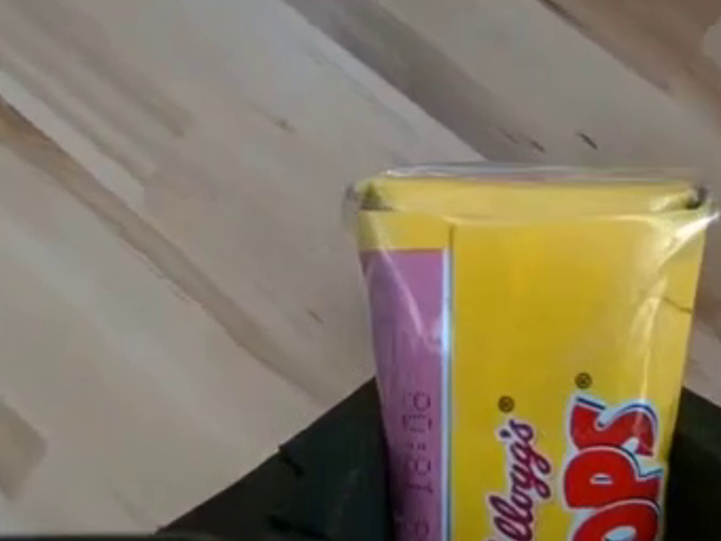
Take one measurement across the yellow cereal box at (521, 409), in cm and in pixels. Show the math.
Actual span ≈ 3.3 cm
Edge pixels: (384, 409), (675, 409)
Span in pixels = 675 - 384 = 291 px
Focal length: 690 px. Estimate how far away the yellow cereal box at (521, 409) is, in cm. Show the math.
Depth = focal length * actual span / span in pixels = 690 * 3.3 / 291 = 7.8 cm
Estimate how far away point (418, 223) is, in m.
0.075
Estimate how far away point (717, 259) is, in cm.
19.2
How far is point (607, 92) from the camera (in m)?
0.195
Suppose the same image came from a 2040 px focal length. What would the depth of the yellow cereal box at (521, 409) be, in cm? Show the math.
Depth = focal length * actual span / span in pixels = 2040 * 3.3 / 291 = 23.1 cm
